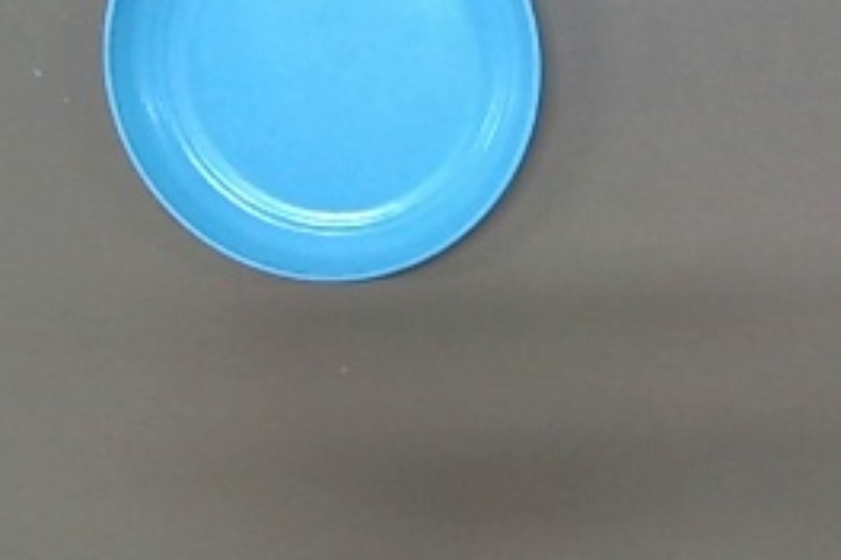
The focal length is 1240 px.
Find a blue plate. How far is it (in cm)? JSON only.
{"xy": [316, 46], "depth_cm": 56.6}
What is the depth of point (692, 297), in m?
0.598
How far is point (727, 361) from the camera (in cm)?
60.5
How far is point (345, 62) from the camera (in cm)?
56.8
